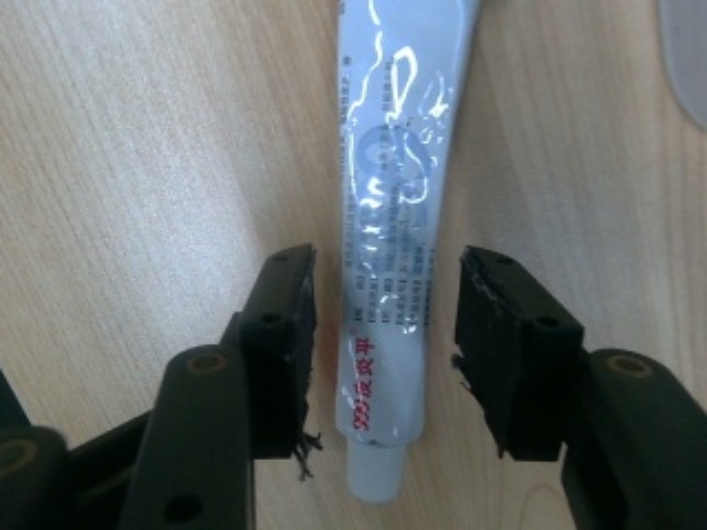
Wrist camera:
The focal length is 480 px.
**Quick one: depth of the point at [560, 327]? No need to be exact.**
Roughly 7 cm from the viewpoint.

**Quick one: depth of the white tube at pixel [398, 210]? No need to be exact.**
Roughly 10 cm from the viewpoint.

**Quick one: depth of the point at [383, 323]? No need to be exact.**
Roughly 11 cm from the viewpoint.

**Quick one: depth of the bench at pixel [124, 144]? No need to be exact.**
Roughly 11 cm from the viewpoint.

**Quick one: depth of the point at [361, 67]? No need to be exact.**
Roughly 10 cm from the viewpoint.

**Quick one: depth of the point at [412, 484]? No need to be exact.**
Roughly 14 cm from the viewpoint.

